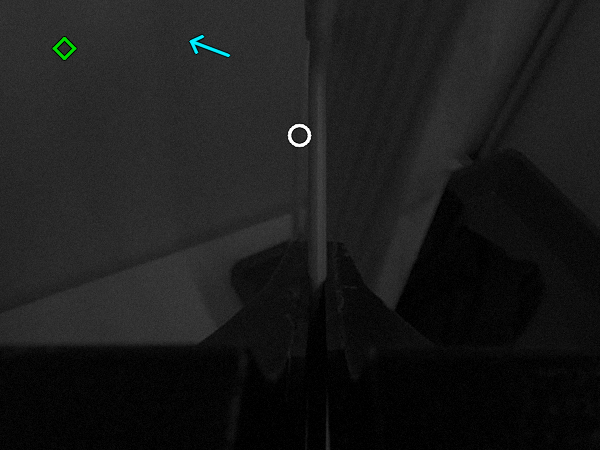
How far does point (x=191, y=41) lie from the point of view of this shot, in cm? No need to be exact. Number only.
43
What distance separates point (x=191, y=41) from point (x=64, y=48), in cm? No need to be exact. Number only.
10
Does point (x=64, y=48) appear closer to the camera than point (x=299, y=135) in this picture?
yes
